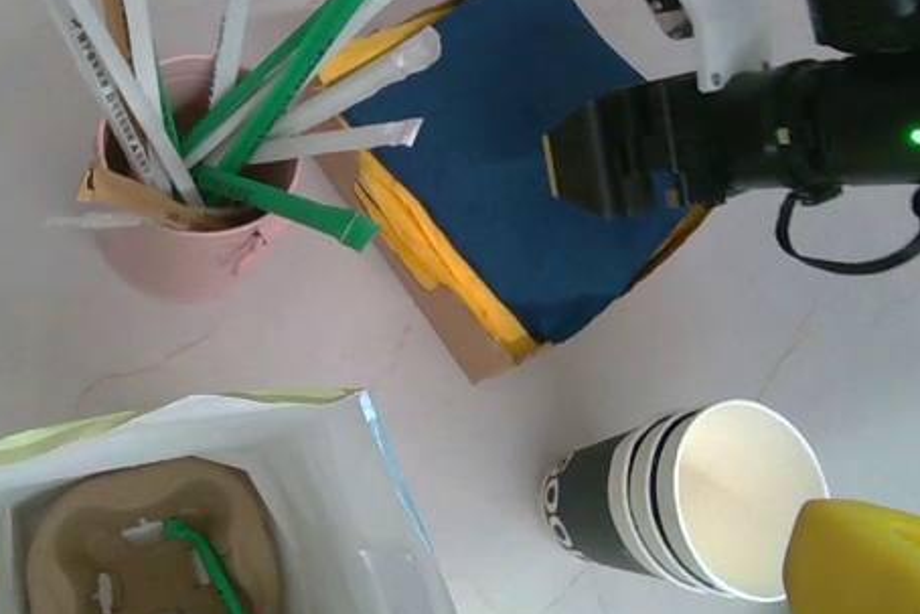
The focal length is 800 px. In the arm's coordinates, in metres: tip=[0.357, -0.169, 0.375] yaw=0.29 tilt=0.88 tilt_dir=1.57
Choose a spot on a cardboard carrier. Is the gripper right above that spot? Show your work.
Cardboard carrier: pixel (148, 574)
Where the gripper would land: (165, 565)
Error right in the picture ≈ -0.008 m
Error up in the picture ≈ -0.004 m
Picture right, in the arm's axes = (cos(yaw), sin(yaw)) = (cos(0.29), sin(0.29)) = (0.958, 0.286)
Picture up, in the arm's axes = (-sin(yaw), cos(yaw)) = (-0.286, 0.958)
Move = error right * picture right + error up * picture up = -0.008 * (0.958, 0.286) + (-0.004) * (-0.286, 0.958) = (-0.007, -0.006) m
Goal = tip + move = (0.357, -0.169) + (-0.007, -0.006) = (0.350, -0.175) m
Length of the move = sqrt((-0.007)^2 + (-0.006)^2) = 0.009 m
Lined up (within 0.02 m)? 0.009 < 0.02, so yes
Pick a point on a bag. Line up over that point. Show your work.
Bag: pixel (331, 432)
Where the gripper would land: (165, 565)
Error right in the picture ≈ 0.024 m
Error up in the picture ≈ 0.032 m
Picture right, in the arm's axes = (cos(yaw), sin(yaw)) = (cos(0.29), sin(0.29)) = (0.958, 0.286)
Picture up, in the arm's axes = (-sin(yaw), cos(yaw)) = (-0.286, 0.958)
Move = error right * picture right + error up * picture up = 0.024 * (0.958, 0.286) + 0.032 * (-0.286, 0.958) = (0.014, 0.038) m
Goal = tip + move = (0.357, -0.169) + (0.014, 0.038) = (0.371, -0.131) m
Length of the move = sqrt(0.014^2 + 0.038^2) = 0.040 m
Lined up before moving (within 0.02 m)? 0.040 >= 0.02, so no
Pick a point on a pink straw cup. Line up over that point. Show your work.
Pink straw cup: pixel (179, 250)
Where the gripper would land: (165, 565)
Error right in the picture ≈ -0.011 m
Error up in the picture ≈ 0.137 m
Picture right, in the arm's axes = (cos(yaw), sin(yaw)) = (cos(0.29), sin(0.29)) = (0.958, 0.286)
Picture up, in the arm's axes = (-sin(yaw), cos(yaw)) = (-0.286, 0.958)
Move = error right * picture right + error up * picture up = -0.011 * (0.958, 0.286) + 0.137 * (-0.286, 0.958) = (-0.050, 0.128) m
Goal = tip + move = (0.357, -0.169) + (-0.050, 0.128) = (0.307, -0.041) m
Length of the move = sqrt((-0.050)^2 + 0.128^2) = 0.137 m
Lined up before moving (within 0.02 m)? 0.137 >= 0.02, so no
